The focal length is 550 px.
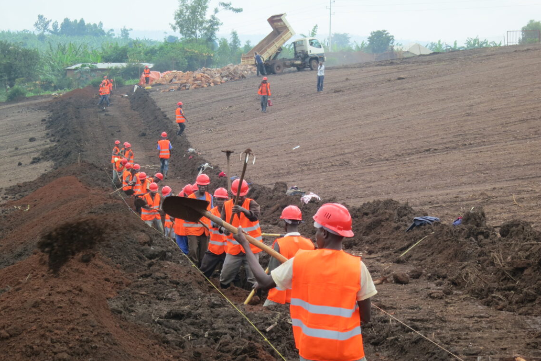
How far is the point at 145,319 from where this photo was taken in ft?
20.9

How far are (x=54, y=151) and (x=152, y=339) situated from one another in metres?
20.4

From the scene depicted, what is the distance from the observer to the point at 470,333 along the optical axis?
6253 millimetres

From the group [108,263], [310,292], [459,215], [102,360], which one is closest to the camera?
[310,292]

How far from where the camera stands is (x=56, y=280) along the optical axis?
689 centimetres

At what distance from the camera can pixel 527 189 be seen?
11.9m

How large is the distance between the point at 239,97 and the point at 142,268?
26.9 m

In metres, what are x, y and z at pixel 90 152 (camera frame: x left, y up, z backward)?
(7.76, 1.23, -23.62)

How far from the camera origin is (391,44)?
77.5 m

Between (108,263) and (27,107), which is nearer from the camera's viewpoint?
(108,263)

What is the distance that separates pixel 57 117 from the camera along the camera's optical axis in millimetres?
33541

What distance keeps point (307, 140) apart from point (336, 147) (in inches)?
85.6

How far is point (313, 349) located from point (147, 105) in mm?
33738

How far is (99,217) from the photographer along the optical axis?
10.6 m

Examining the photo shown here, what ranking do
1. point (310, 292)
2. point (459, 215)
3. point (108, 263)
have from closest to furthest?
point (310, 292), point (108, 263), point (459, 215)

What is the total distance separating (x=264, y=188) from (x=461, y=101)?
10333mm

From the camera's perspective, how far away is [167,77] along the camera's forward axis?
157ft

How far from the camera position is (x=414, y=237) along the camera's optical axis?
10.2 meters

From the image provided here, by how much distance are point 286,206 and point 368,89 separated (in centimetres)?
1676

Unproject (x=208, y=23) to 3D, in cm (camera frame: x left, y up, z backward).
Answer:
(814, 2044, -7150)

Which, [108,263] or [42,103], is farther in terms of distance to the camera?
[42,103]

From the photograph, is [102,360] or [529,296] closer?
[102,360]

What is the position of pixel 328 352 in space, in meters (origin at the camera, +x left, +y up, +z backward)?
(-0.39, -1.15, -3.67)
